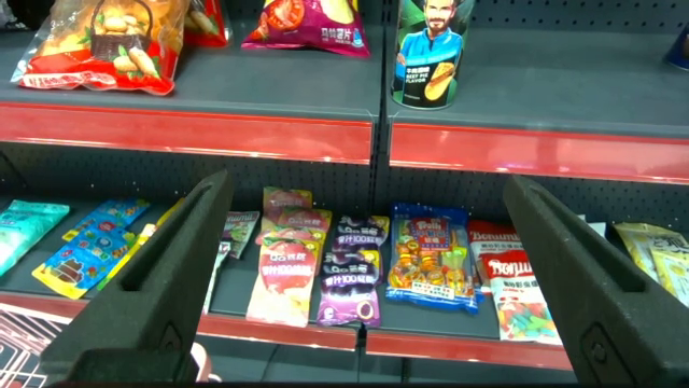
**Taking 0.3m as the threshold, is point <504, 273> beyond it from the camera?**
Yes

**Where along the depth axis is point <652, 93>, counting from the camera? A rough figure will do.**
About 0.38m

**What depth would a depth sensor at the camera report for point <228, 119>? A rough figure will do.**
About 0.34m

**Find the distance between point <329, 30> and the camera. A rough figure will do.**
About 0.44m

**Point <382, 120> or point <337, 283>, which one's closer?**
Point <382, 120>

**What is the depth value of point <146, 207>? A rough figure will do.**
About 0.79m

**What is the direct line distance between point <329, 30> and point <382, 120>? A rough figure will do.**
About 0.17m

